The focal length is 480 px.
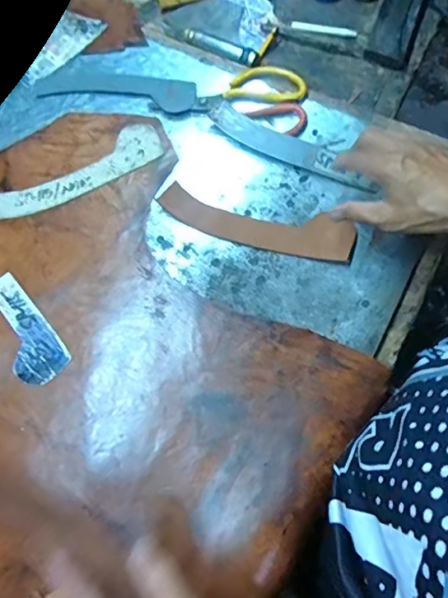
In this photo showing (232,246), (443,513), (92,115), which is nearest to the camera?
(443,513)

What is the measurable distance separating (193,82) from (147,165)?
0.418 feet

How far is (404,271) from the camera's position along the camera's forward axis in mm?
493

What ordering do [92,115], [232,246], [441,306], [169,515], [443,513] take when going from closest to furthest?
[443,513] < [169,515] < [232,246] < [92,115] < [441,306]

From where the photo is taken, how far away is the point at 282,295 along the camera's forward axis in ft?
1.630

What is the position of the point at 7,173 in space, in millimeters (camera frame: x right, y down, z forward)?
(-251, -145, 556)

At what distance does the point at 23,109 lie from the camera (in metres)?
0.585

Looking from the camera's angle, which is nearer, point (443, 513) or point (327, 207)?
point (443, 513)

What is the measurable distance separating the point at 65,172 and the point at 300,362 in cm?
34.0

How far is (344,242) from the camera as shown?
507mm

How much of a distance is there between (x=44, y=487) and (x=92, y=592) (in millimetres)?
176

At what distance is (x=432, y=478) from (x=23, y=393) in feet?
1.210

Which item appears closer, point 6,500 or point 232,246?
point 6,500

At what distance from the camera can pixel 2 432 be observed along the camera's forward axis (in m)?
0.458

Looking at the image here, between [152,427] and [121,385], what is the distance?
5.1 cm

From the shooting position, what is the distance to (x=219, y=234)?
52.3 cm

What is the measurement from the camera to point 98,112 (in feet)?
1.898

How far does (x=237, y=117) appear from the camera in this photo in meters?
0.558

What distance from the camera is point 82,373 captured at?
1.558ft

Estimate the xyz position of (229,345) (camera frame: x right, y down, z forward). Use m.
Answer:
(0.005, 0.047, 0.480)

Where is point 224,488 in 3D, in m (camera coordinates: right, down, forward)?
(0.000, 0.173, 0.436)

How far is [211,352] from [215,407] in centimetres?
5.4

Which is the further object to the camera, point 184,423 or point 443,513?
point 184,423
